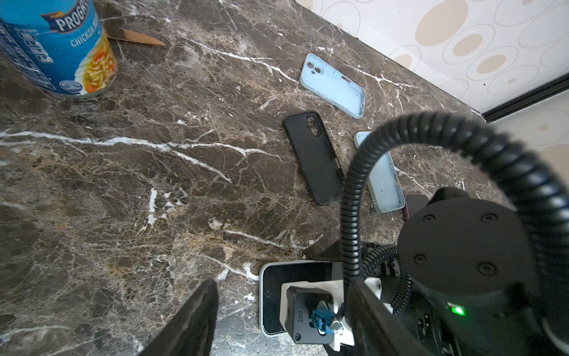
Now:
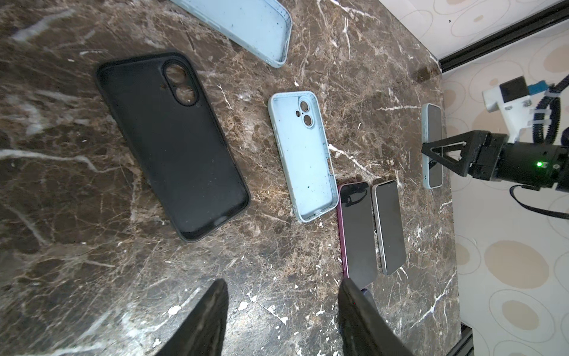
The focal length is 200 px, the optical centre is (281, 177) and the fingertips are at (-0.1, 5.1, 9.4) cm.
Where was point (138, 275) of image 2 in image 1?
[296, 216]
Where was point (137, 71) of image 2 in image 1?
[297, 120]
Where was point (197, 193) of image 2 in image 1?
[321, 181]
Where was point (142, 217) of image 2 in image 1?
[298, 187]
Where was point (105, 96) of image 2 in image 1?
[286, 130]
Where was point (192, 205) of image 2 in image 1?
[319, 186]
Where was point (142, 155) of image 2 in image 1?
[298, 158]
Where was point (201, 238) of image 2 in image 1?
[323, 206]
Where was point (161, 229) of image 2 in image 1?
[305, 195]
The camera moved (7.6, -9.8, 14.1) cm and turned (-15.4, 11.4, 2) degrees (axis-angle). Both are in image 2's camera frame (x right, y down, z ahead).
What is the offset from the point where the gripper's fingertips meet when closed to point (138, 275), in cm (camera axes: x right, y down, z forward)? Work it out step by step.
Match in image 1: (296, 216)
Lens distortion: small
With the camera's turn undone = (296, 216) rotated by (15.4, -11.4, -2) degrees = (256, 162)
Parallax in x = 256 - 138 = 118 px
Pixels from centre = 256 - 281 = -25 px
Depth = (focal length · move right - pixels from centre · move ahead) / parallax = (200 · 7.6 - (-25) · 14.1) / 118 = (1520 - (-352.5)) / 118 = 1872.5 / 118 = 15.9 cm
Right of the camera ≈ -11.5 cm
Down from the camera ≈ 7.2 cm
Offset = (right, down, depth) - fingertips = (-11.5, 7.2, 15.9) - (-0.1, 5.1, 9.4) = (-11.4, 2.1, 6.5) cm
Between the fingers? no
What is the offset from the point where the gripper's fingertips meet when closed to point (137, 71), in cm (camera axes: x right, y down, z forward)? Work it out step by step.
Match in image 1: (297, 120)
Lens distortion: small
With the camera's turn undone = (297, 120) rotated by (15.4, -11.4, -2) degrees = (253, 55)
Parallax in x = 253 - 137 = 116 px
Pixels from centre = 253 - 281 = -28 px
Depth = (focal length · move right - pixels from centre · move ahead) / parallax = (200 · 7.6 - (-28) · 14.1) / 116 = (1520 - (-394.8)) / 116 = 1914.8 / 116 = 16.5 cm
Right of the camera ≈ -11.9 cm
Down from the camera ≈ -8.2 cm
Offset = (right, down, depth) - fingertips = (-11.9, -8.2, 16.5) - (-0.1, 5.1, 9.4) = (-11.8, -13.3, 7.1) cm
Between the fingers? no
